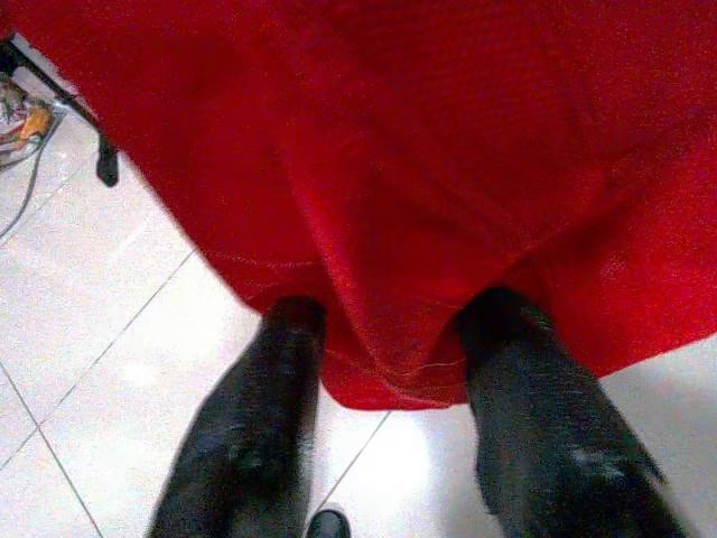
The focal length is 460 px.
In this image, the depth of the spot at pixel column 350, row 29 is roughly 2.1 inches.
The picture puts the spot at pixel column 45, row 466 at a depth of 33.6 inches.
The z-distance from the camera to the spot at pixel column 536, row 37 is 2.3 inches.
